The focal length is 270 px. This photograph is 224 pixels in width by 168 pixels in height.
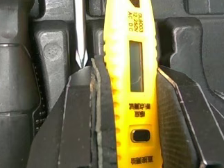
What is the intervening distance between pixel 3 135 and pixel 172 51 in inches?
2.70

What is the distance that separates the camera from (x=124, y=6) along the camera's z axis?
0.093m

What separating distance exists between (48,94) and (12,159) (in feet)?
0.084

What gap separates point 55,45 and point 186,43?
0.168 ft

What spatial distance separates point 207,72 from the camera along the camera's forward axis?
0.404 ft

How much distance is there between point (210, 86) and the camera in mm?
122

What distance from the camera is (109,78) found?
0.083 metres

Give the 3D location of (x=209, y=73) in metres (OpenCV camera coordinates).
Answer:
(0.044, -0.005, 0.123)

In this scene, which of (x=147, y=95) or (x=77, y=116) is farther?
(x=147, y=95)

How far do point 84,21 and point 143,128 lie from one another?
4.9 cm

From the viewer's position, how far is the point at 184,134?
0.212 feet

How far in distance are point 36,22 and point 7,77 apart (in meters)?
0.028

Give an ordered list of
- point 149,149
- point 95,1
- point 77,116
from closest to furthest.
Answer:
point 77,116 → point 149,149 → point 95,1

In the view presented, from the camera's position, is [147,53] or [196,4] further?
[196,4]

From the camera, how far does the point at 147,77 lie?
0.092 m

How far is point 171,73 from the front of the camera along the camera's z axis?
8.8cm

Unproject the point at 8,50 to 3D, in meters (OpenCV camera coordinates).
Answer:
(-0.037, -0.012, 0.096)

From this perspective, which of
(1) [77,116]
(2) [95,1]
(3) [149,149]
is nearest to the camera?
(1) [77,116]

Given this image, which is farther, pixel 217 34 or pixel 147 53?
pixel 217 34

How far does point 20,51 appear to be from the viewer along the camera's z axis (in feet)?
0.321

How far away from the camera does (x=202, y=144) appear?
6.1 centimetres

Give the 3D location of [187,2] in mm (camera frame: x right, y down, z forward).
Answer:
(35, -38, 125)

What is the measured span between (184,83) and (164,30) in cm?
3.8
